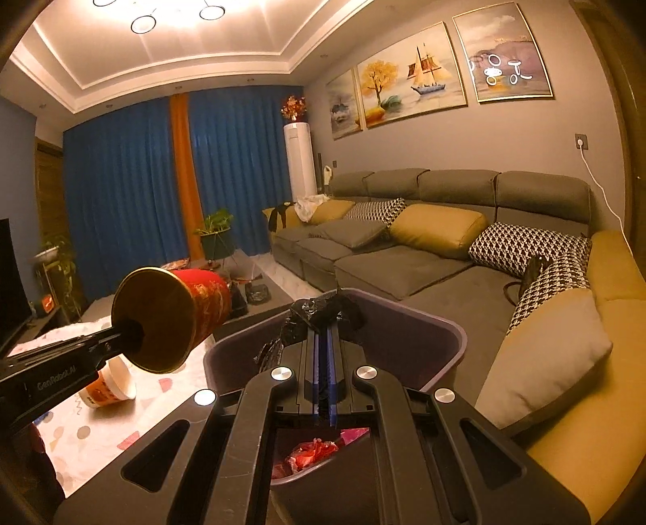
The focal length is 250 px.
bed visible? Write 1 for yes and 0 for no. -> 0
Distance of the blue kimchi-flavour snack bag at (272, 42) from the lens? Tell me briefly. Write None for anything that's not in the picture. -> None
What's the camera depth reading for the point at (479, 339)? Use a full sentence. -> The point at (479, 339) lies at roughly 24.8 in from the camera.
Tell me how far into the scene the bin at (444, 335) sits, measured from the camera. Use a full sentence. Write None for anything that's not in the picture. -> The estimated depth of the bin at (444, 335) from the camera is 8.8 in.
